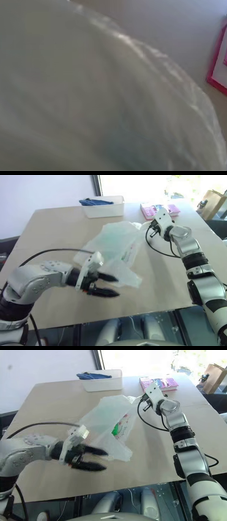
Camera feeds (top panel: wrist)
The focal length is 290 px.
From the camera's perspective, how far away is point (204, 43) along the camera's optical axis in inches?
13.71

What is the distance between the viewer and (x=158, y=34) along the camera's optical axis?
1.057 ft

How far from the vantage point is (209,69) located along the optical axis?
1.054 feet

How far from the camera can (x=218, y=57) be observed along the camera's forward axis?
32.4 cm

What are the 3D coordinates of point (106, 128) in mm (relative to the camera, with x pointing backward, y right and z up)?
(-93, -2, -13)

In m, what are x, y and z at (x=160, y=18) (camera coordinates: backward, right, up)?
(-0.342, 0.056, 0.080)

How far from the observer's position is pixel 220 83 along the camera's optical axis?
30.3 cm

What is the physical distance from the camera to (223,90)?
304 millimetres

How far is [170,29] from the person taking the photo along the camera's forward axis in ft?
1.103

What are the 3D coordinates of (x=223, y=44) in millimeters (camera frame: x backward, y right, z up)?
(-334, 129, 47)

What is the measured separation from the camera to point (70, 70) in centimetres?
12.9

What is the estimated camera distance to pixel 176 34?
1.100 feet
